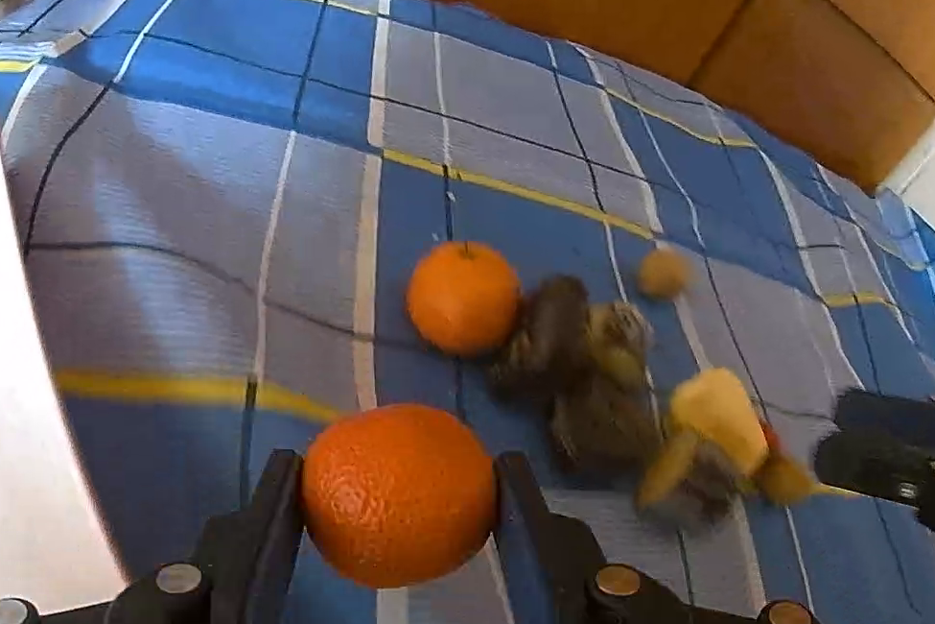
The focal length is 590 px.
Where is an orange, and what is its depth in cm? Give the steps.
Position in the image: (397, 489)
Endpoints: (304, 511), (492, 478)
Apparent span = √((492 - 304)² + (511 - 478)²) = 191 px
Physical span ≈ 3.5 cm
Depth = focal length · physical span / apparent span = 590 · 3.5 / 191 = 10.8 cm
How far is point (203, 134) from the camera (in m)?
0.25
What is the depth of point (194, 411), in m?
0.16
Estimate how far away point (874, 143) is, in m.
0.54
